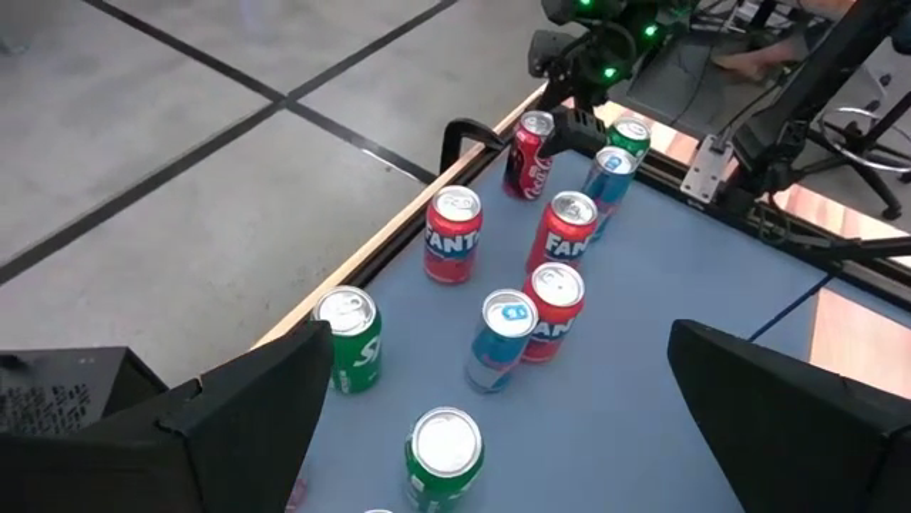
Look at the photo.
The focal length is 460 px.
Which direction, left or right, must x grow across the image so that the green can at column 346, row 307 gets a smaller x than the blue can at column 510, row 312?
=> right
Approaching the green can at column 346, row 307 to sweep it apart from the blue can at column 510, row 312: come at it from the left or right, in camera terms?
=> right
